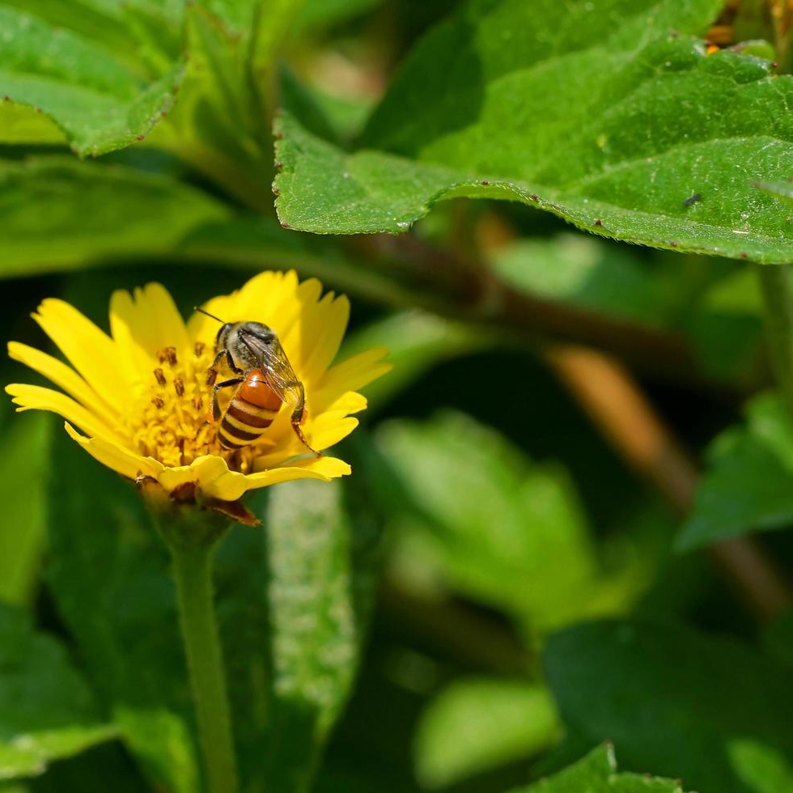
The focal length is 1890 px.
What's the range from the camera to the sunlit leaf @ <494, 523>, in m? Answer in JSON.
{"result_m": 0.182}
